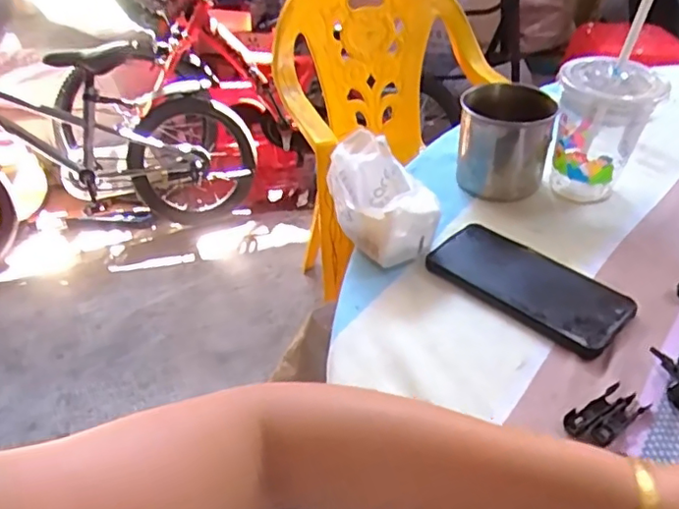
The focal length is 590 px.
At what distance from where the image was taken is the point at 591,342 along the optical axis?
1.414 ft

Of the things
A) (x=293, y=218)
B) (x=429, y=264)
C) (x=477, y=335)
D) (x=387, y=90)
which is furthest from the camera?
(x=293, y=218)

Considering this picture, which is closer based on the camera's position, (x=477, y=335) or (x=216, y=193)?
(x=477, y=335)

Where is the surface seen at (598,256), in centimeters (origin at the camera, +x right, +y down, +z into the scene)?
(23.5, 0.2, 52.4)

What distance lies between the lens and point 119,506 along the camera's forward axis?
0.284m

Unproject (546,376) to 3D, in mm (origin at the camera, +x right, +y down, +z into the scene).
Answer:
(151, 89, 421)

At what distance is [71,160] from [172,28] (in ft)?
1.588

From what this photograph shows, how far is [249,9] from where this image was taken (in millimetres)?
1993

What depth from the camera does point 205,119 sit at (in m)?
1.737

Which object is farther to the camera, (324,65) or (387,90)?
(387,90)

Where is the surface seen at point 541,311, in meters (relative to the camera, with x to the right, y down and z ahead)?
(0.159, 0.044, 0.455)

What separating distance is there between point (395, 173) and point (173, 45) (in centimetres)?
137.4

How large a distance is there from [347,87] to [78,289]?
892 mm

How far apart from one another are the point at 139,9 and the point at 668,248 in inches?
61.65

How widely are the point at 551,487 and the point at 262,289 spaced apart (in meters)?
1.426

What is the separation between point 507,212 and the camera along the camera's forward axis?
0.577 meters

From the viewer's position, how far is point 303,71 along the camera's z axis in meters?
1.802

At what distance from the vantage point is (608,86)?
0.526m

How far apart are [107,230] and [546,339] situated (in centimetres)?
160.3

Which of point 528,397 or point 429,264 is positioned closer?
point 528,397

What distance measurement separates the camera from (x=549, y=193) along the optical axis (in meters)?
0.600

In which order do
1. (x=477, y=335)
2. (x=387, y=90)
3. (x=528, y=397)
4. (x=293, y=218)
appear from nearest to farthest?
1. (x=528, y=397)
2. (x=477, y=335)
3. (x=387, y=90)
4. (x=293, y=218)

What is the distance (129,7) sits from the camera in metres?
1.652
